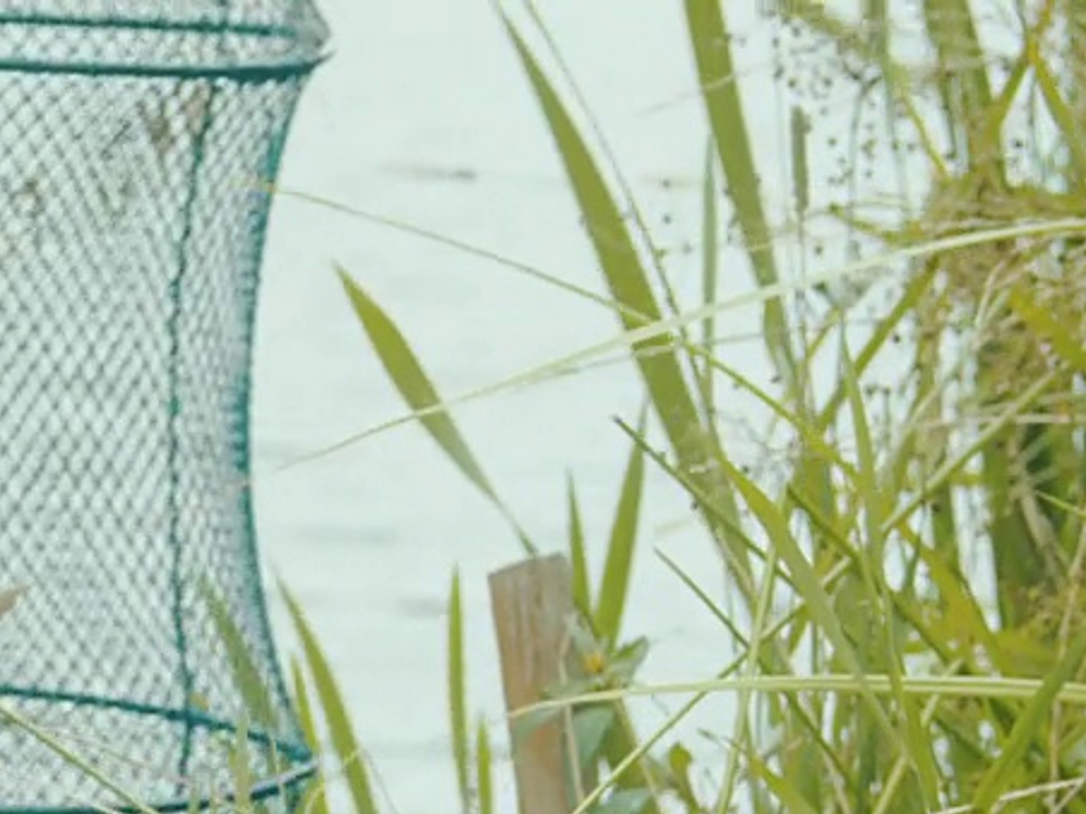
What's the range from the camera to the wooden stake? [m] Answer in a sentence.
Answer:
The estimated depth of the wooden stake from the camera is 3.01 meters.
